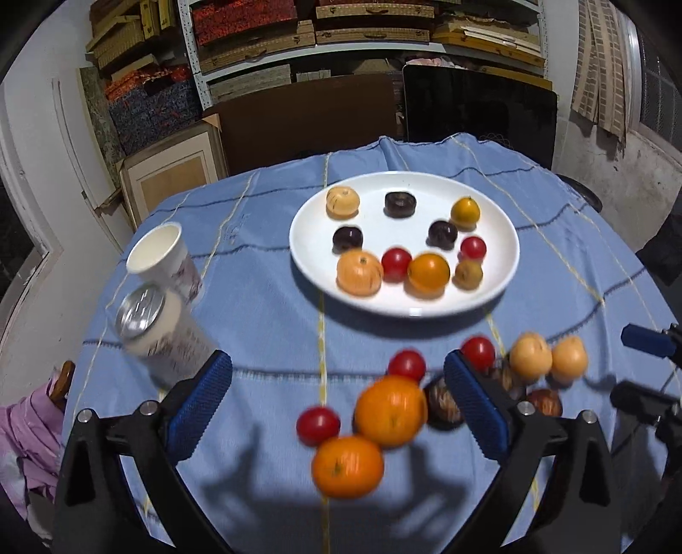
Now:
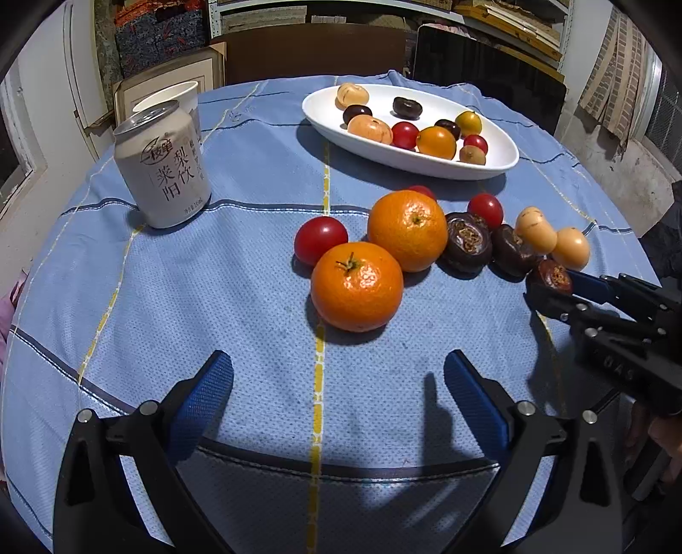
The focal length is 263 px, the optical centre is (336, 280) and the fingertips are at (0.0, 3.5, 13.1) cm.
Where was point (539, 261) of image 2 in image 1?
[531, 392]
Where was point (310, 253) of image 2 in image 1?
[309, 439]
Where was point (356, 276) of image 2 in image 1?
[342, 476]
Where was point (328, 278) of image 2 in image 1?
[321, 476]
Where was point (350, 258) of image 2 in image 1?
[336, 464]
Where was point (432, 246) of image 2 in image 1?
[410, 434]
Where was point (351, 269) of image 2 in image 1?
[338, 472]
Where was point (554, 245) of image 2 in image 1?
[549, 367]
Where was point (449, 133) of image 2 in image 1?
[440, 257]
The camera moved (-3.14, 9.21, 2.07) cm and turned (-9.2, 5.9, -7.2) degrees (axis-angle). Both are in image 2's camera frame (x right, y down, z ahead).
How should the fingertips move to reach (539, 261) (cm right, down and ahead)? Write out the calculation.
Match in image 1: (531, 392)
Lens distortion: too large to triangulate
Estimated depth ~ 15.3 cm
Right of the camera ~ 15.2 cm
Down from the camera ~ -1.5 cm
From the fingertips = (right, down, depth) - fingertips = (15.2, -1.5, 15.3) - (0.0, 3.5, 13.1) = (15.2, -5.0, 2.2) cm
Would closing now pinch that exact spot? no
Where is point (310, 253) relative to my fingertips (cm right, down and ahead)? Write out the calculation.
Match in image 1: (309, 439)
Lens distortion: too large to triangulate
Estimated depth ~ 14.1 cm
Right of the camera = (x - centre x) * depth / focal length = (310 - 336) * 14.1 / 263 = -1.4 cm
Down from the camera = (y - centre y) * depth / focal length = (253 - 280) * 14.1 / 263 = -1.4 cm
From the fingertips = (right, down, depth) - fingertips = (-1.4, -1.4, 14.1) - (0.0, 3.5, 13.1) = (-1.4, -4.9, 1.0) cm
Would closing now pinch that exact spot? no
